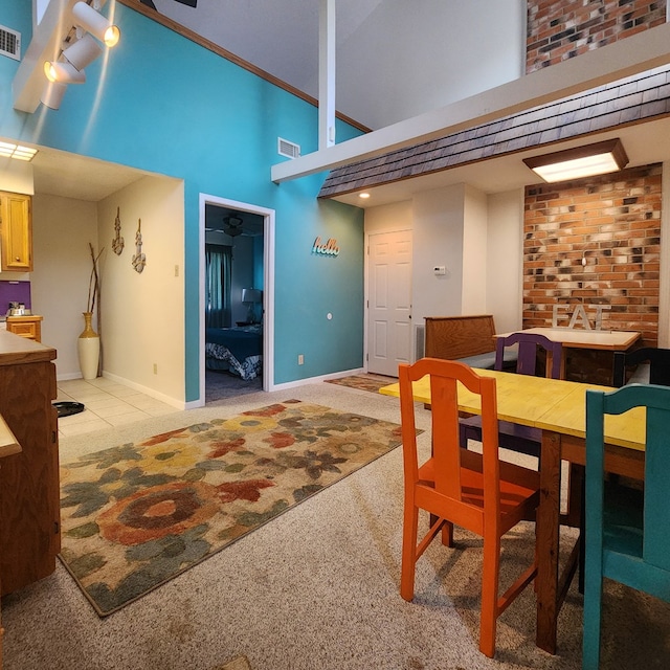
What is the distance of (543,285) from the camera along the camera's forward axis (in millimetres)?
4812

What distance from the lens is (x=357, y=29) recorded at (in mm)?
5953

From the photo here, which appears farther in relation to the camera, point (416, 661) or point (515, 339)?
point (515, 339)

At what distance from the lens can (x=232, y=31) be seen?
207 inches

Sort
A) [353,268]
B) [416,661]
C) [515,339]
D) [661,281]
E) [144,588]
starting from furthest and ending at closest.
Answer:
[353,268] > [661,281] > [515,339] > [144,588] > [416,661]

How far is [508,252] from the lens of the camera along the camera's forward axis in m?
5.14

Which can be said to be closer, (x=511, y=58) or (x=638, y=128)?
(x=638, y=128)

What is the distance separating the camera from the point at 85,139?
11.4 ft

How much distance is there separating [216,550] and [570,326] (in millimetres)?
4154

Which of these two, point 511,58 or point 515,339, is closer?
point 515,339

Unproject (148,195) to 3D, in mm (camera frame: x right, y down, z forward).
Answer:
(-2174, -1626, 4641)

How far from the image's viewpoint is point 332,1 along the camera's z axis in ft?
12.7

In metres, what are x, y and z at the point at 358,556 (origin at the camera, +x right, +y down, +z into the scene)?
(0.11, 1.00, 1.81)

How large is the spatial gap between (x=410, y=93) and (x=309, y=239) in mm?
2634

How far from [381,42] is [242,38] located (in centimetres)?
202

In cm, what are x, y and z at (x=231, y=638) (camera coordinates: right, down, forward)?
(-35, 103, 136)

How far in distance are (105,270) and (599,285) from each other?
6.38 meters

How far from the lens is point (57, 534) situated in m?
1.65

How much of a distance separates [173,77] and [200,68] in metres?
0.36

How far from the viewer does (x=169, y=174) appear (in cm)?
401

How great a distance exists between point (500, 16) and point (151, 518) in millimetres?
6066

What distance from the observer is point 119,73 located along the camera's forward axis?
3.60 m

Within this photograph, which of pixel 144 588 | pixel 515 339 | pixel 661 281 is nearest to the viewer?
pixel 144 588
